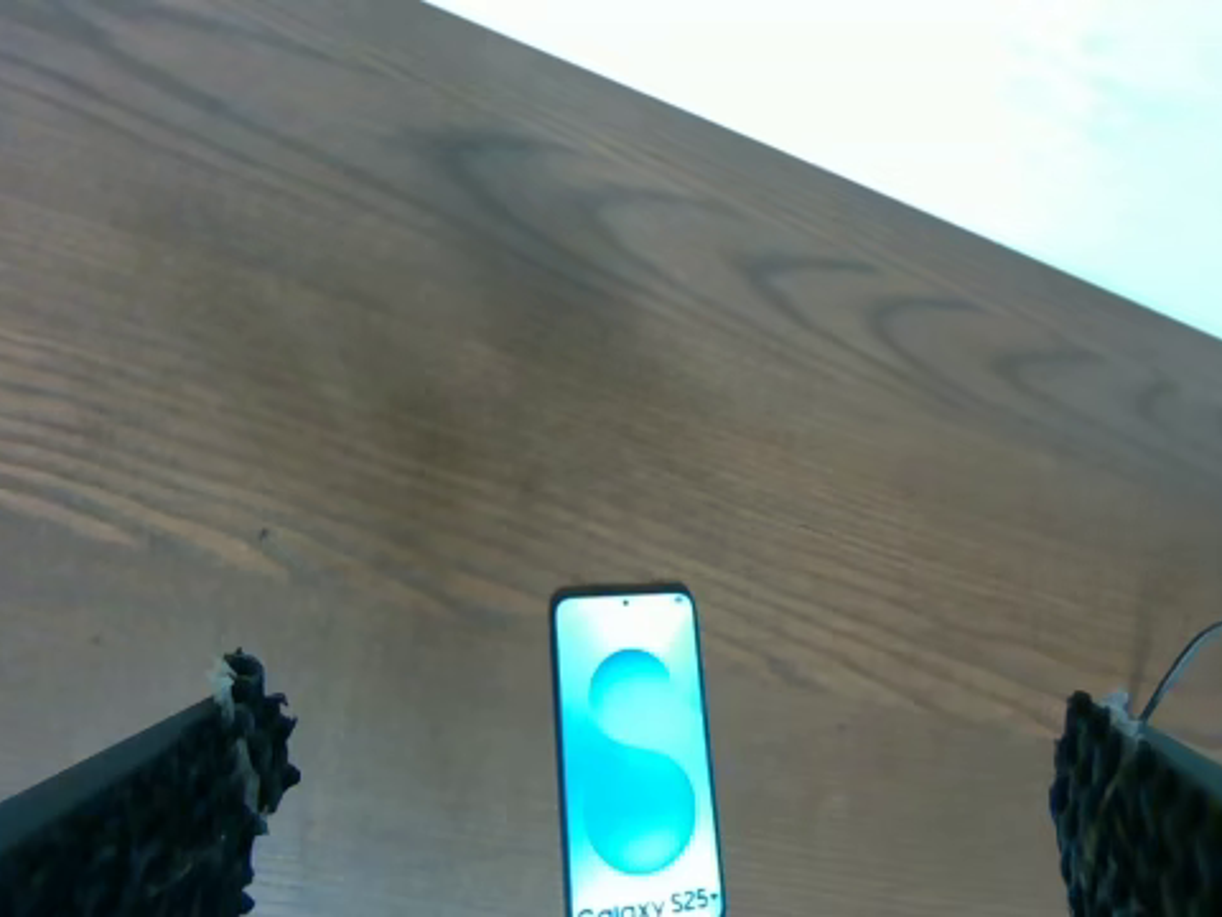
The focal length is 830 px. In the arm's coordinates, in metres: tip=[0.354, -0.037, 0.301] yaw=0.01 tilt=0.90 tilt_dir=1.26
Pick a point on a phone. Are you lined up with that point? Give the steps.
Phone: pixel (627, 663)
Where the gripper would land if lowered straight down: (403, 777)
Offset right in the picture ~ 0.099 m
Offset up in the picture ~ 0.055 m
Picture right, in the arm's axes = (cos(yaw), sin(yaw)) = (cos(0.01), sin(0.01)) = (1.000, 0.010)
Picture up, in the arm's axes = (-sin(yaw), cos(yaw)) = (-0.010, 1.000)
Move = offset right * picture right + offset up * picture up = 0.099 * (1.000, 0.010) + 0.055 * (-0.010, 1.000) = (0.098, 0.056) m
Target = tip + move = (0.354, -0.037) + (0.098, 0.056) = (0.452, 0.019) m
Length of the move = sqrt(0.098**2 + 0.056**2) = 0.113 m
Lined up (within 0.02 m)? 0.113 >= 0.02, so no
